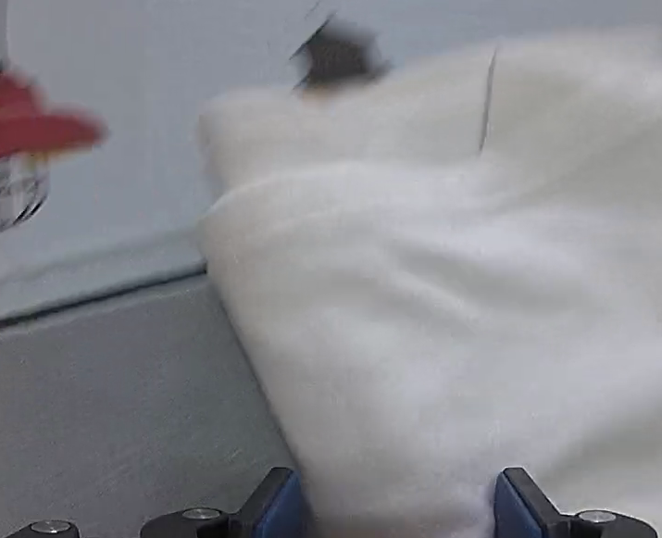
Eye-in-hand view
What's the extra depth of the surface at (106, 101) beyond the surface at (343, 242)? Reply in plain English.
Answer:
The surface at (106, 101) is farther by 7.7 centimetres.
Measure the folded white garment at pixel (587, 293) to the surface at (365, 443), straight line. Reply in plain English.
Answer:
About 7.6 centimetres, straight-line.
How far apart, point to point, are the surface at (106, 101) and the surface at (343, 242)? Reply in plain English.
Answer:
My estimate is 13.3 centimetres.
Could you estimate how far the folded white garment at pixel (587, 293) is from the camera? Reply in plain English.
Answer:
About 18.2 centimetres from the camera.
